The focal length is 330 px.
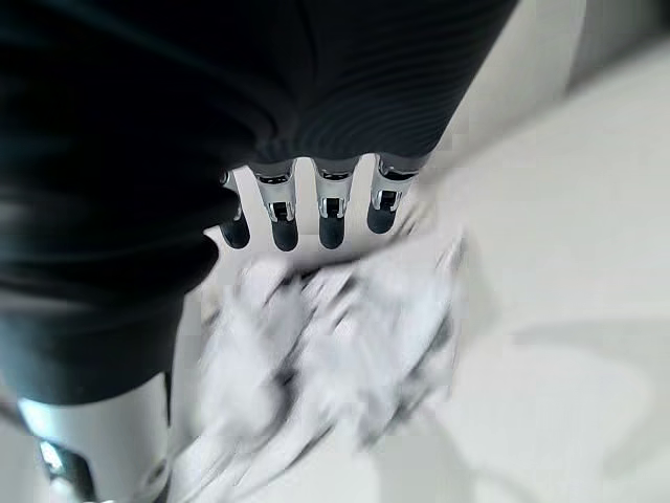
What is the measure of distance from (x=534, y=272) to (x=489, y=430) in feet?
0.642

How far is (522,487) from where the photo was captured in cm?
29.5

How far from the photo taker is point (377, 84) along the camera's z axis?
0.236ft

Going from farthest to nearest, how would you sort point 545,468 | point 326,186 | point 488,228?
point 488,228 > point 545,468 > point 326,186

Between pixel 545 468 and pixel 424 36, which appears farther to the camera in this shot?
pixel 545 468

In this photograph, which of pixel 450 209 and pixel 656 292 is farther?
pixel 450 209

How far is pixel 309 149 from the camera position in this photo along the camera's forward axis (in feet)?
0.314

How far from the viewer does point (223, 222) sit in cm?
6.6

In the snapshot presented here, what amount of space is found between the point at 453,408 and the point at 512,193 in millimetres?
354

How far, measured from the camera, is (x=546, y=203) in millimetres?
468

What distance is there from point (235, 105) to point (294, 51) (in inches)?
0.52

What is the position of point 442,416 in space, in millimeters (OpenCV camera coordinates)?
(131, 158, 352)

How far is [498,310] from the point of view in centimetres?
39.2

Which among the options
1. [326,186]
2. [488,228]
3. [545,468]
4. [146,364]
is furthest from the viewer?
[488,228]

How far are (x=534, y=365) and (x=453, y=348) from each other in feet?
0.255

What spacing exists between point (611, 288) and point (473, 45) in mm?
399

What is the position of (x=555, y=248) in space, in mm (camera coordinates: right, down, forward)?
(293, -23, 412)

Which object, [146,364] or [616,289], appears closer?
[146,364]

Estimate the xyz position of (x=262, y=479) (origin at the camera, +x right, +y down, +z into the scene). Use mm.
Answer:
(-71, 263, 412)

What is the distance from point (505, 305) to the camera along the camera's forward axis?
39.4 centimetres

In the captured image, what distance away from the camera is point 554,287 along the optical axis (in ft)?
1.248

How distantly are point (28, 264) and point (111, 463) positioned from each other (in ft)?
0.142

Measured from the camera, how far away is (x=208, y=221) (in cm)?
6.0
